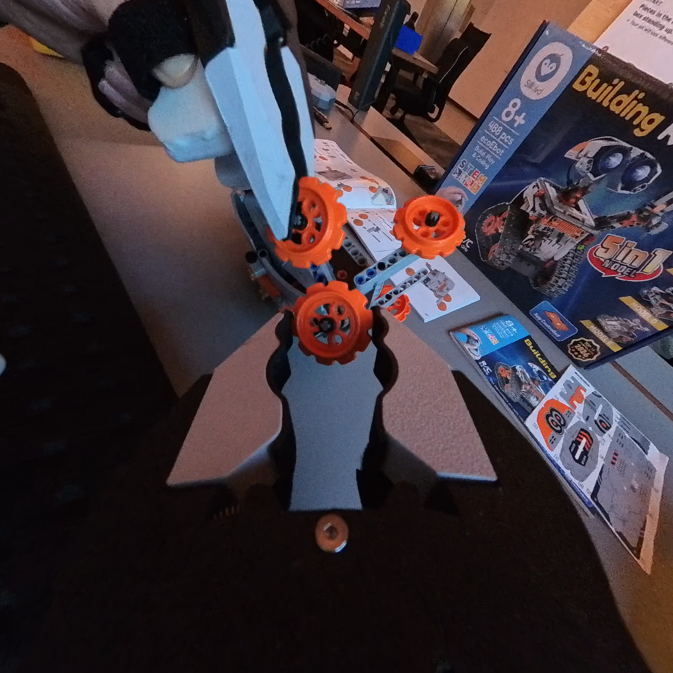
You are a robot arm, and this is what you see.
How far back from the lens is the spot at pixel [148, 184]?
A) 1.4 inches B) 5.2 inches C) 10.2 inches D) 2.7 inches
C
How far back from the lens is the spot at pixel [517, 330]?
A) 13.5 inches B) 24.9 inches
A
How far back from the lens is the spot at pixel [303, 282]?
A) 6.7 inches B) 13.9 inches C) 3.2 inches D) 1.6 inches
A
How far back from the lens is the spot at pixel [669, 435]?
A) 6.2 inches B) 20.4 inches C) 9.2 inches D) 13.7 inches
D
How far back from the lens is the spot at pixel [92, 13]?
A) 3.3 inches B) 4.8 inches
B
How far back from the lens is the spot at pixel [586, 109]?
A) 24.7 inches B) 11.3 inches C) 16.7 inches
B
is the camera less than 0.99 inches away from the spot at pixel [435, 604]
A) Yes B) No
B
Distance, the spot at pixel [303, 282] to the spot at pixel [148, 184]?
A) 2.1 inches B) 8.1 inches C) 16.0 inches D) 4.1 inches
B
